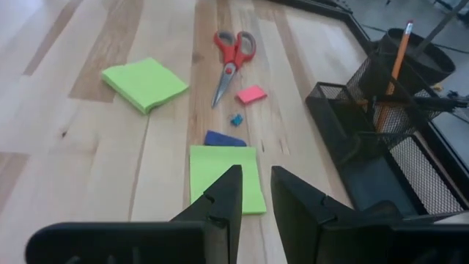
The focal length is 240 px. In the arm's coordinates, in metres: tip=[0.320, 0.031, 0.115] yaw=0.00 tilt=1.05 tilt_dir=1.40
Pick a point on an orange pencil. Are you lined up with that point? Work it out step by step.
Orange pencil: pixel (403, 46)
Where the gripper would land if it went straight down: (204, 244)
Offset right in the image ≈ 0.233 m
Offset up in the image ≈ 0.240 m
Image right, in the arm's axes = (cos(yaw), sin(yaw)) = (cos(0.00), sin(0.00)) = (1.000, 0.000)
Image up, in the arm's axes = (-sin(yaw), cos(yaw)) = (0.000, 1.000)
Move = offset right × image right + offset up × image up = 0.233 × (1.000, 0.000) + 0.240 × (0.000, 1.000) = (0.233, 0.240) m
New position = tip + move = (0.320, 0.031) + (0.233, 0.240) = (0.553, 0.271) m
Length of the move = √(0.233² + 0.240²) = 0.334 m
Lined up (within 0.02 m)? 0.334 ≥ 0.02, so no
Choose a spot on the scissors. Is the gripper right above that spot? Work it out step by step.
Scissors: pixel (237, 47)
Where the gripper would land if it went straight down: (204, 244)
Offset right in the image ≈ 0.028 m
Offset up in the image ≈ 0.310 m
Image right, in the arm's axes = (cos(yaw), sin(yaw)) = (cos(0.00), sin(0.00)) = (1.000, 0.000)
Image up, in the arm's axes = (-sin(yaw), cos(yaw)) = (0.000, 1.000)
Move = offset right × image right + offset up × image up = 0.028 × (1.000, 0.000) + 0.310 × (0.000, 1.000) = (0.028, 0.310) m
New position = tip + move = (0.320, 0.031) + (0.028, 0.310) = (0.348, 0.341) m
Length of the move = √(0.028² + 0.310²) = 0.311 m
Lined up (within 0.02 m)? 0.311 ≥ 0.02, so no
